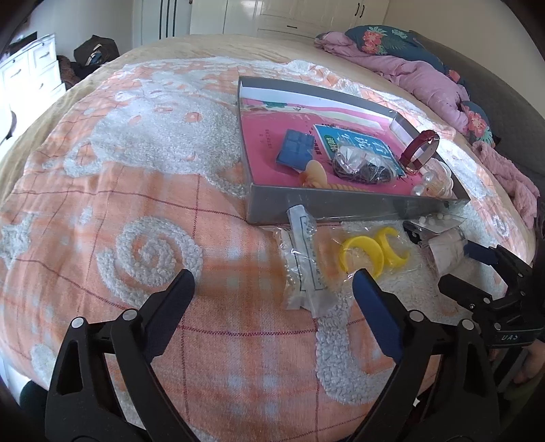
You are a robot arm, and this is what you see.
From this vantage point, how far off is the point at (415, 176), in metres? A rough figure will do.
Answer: roughly 0.25 metres
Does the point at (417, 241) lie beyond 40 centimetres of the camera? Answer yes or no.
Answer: no
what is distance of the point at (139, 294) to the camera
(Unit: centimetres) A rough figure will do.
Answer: roughly 10 centimetres
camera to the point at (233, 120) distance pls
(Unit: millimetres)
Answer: roughly 237 millimetres
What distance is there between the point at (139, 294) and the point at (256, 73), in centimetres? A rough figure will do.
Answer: roughly 46 centimetres
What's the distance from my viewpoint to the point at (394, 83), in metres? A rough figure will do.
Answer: roughly 0.93 metres
